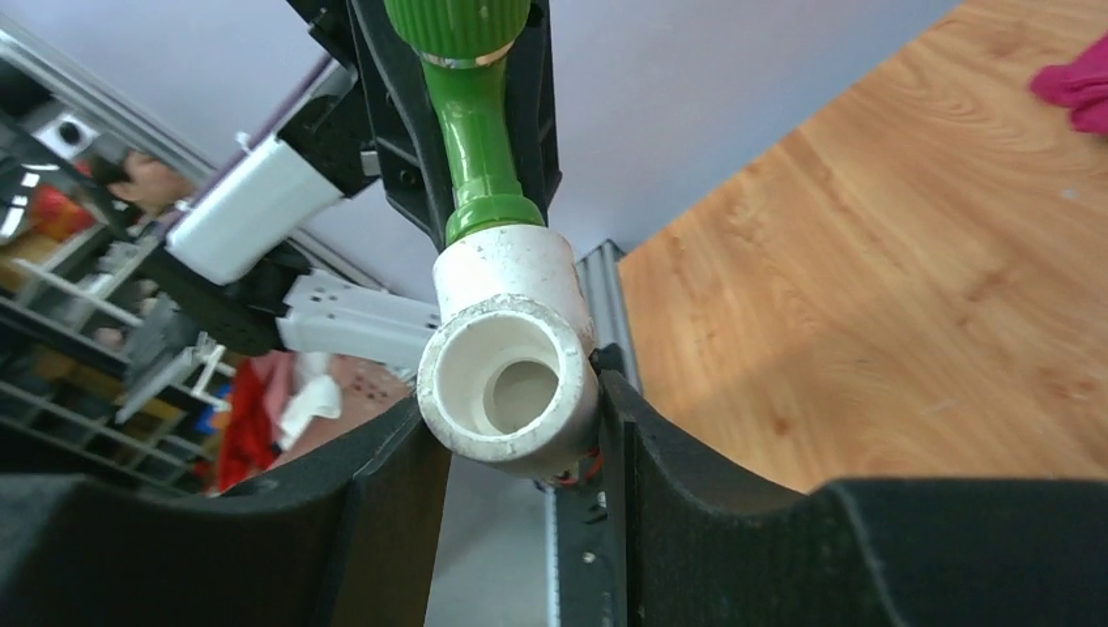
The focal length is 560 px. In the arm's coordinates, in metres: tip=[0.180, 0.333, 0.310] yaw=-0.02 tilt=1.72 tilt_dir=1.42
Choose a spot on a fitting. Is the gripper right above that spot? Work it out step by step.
Fitting: pixel (506, 385)
Spot straight below the gripper: (526, 384)
Error right in the picture ≈ 0.007 m, ignoring height (the point only appears left of the landing spot because of the viewpoint)
Error up in the picture ≈ -0.015 m
Picture right, in the arm's axes = (cos(yaw), sin(yaw)) = (cos(-0.02), sin(-0.02)) = (1.000, -0.020)
Picture up, in the arm's axes = (-sin(yaw), cos(yaw)) = (0.020, 1.000)
Move = error right × picture right + error up × picture up = 0.007 × (1.000, -0.020) + (-0.015) × (0.020, 1.000) = (0.007, -0.015) m
Goal = tip + move = (0.180, 0.333) + (0.007, -0.015) = (0.187, 0.318) m
Length of the move = √(0.007² + (-0.015)²) = 0.017 m
Lined up (within 0.02 m)? 0.017 < 0.02, so yes
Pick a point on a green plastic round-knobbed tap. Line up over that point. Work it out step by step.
Green plastic round-knobbed tap: pixel (459, 32)
Spot straight below the gripper: (526, 384)
Error right in the picture ≈ 0.038 m, ignoring height (the point only appears left of the landing spot because of the viewpoint)
Error up in the picture ≈ 0.042 m
Picture right, in the arm's axes = (cos(yaw), sin(yaw)) = (cos(-0.02), sin(-0.02)) = (1.000, -0.020)
Picture up, in the arm's axes = (-sin(yaw), cos(yaw)) = (0.020, 1.000)
Move = error right × picture right + error up × picture up = 0.038 × (1.000, -0.020) + 0.042 × (0.020, 1.000) = (0.039, 0.041) m
Goal = tip + move = (0.180, 0.333) + (0.039, 0.041) = (0.219, 0.374) m
Length of the move = √(0.039² + 0.041²) = 0.057 m
Already lined up (within 0.02 m)? 0.057 ≥ 0.02, so no
